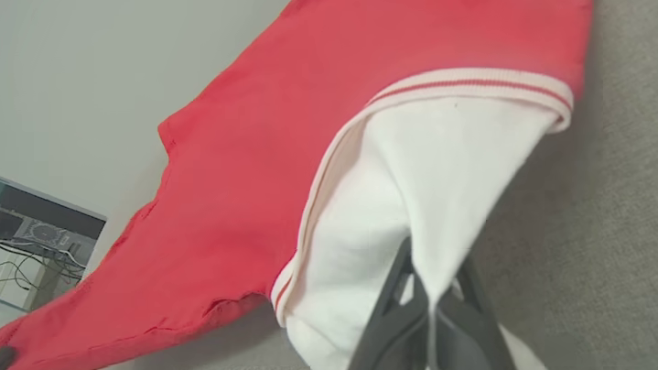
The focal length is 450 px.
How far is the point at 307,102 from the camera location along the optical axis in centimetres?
30.2

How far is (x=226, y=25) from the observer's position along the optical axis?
88.2 centimetres

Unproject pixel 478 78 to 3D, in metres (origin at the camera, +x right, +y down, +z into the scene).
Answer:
(0.048, -0.035, 0.141)

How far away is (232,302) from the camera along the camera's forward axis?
0.839ft

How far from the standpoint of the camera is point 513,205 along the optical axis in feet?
0.56

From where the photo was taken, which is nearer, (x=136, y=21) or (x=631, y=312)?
(x=631, y=312)

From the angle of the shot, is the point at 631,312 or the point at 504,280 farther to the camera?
the point at 504,280

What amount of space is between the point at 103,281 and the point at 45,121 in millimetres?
898

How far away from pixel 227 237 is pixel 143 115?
86.3cm

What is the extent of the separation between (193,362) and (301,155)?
0.16m

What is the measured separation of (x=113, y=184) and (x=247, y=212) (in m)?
1.08

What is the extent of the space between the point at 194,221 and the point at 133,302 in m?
0.07

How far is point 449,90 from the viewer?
0.14 meters

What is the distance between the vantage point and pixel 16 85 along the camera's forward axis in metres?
1.04

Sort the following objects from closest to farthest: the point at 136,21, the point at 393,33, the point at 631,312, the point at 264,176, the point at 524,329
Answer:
the point at 631,312 < the point at 524,329 < the point at 393,33 < the point at 264,176 < the point at 136,21

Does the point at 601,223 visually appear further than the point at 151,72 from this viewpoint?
No

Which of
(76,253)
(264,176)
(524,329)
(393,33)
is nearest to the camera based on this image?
(524,329)

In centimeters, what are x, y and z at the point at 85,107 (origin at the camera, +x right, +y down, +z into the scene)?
(-50.3, -16.2, 107.8)

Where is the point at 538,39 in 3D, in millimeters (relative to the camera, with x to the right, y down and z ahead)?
(84, -60, 172)

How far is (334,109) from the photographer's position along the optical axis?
0.887 ft

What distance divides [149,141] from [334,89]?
37.03 inches

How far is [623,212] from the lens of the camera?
0.14 metres

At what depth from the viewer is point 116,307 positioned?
328mm
